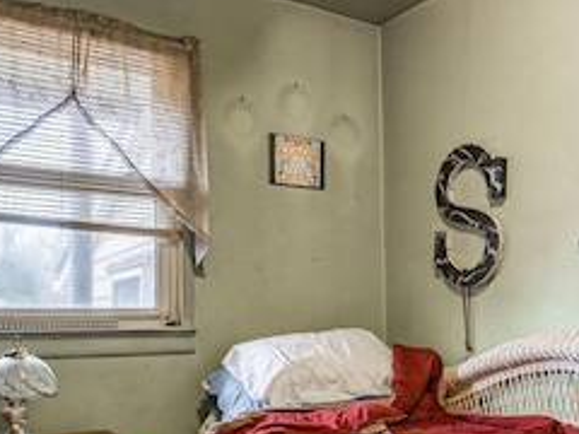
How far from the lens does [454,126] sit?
3.26m

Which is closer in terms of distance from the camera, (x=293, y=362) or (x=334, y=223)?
(x=293, y=362)

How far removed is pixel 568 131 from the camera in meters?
2.67

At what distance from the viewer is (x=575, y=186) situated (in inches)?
102

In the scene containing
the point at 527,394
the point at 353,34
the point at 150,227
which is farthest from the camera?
the point at 353,34

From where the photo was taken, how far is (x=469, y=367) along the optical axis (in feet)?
9.07

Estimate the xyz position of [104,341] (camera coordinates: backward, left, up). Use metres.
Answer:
(-2.85, 0.78, -0.55)

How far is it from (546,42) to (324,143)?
1.21m

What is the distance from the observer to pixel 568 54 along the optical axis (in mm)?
2715

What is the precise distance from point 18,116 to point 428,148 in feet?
6.17

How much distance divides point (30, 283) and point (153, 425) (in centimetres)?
80

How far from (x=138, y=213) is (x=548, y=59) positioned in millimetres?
1888

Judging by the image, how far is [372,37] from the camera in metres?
3.82

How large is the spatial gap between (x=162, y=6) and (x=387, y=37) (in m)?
1.23

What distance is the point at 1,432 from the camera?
261 centimetres

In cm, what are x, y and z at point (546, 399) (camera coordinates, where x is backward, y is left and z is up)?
(-244, -103, -72)

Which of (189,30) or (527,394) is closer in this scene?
(527,394)

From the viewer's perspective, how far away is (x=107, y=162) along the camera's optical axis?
9.77ft

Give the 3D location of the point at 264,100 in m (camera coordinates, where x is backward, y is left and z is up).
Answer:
(-3.40, 0.11, 0.55)

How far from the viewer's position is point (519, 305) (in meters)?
2.77

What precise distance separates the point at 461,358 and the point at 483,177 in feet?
2.83

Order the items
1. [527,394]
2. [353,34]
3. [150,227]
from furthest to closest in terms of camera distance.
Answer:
[353,34], [150,227], [527,394]

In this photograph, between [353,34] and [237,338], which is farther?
[353,34]
